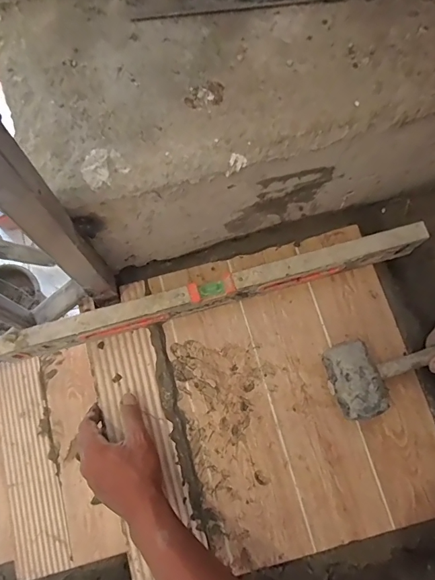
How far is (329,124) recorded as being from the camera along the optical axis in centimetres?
40.8

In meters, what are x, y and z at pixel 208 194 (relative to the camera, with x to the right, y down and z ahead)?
(-0.011, -0.105, 0.447)

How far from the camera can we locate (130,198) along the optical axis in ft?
1.325

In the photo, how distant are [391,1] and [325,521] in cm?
60.3

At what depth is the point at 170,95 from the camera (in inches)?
16.09

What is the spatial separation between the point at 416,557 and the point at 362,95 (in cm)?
53.9

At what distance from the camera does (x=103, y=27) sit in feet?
1.440

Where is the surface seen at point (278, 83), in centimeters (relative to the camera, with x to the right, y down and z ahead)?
(6.1, -20.8, 41.5)

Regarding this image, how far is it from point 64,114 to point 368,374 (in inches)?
17.27

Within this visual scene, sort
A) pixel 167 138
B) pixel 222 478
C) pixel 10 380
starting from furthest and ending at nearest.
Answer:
pixel 10 380 → pixel 222 478 → pixel 167 138

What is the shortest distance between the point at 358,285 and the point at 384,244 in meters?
0.069

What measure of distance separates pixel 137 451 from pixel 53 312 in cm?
24.3

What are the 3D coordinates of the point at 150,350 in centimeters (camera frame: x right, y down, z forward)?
(-9.3, 8.6, 53.9)

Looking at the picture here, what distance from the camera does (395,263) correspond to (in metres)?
0.594

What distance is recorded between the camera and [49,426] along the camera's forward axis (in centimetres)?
73.4

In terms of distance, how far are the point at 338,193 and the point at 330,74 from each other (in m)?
0.153

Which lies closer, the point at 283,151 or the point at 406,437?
the point at 283,151

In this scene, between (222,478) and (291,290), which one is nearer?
(222,478)

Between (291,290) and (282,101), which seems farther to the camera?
(291,290)

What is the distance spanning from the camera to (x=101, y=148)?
0.390 meters

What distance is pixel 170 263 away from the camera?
1.920 ft

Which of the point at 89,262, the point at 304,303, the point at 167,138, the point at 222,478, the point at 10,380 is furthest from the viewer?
the point at 10,380

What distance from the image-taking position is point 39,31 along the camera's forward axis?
0.439 meters
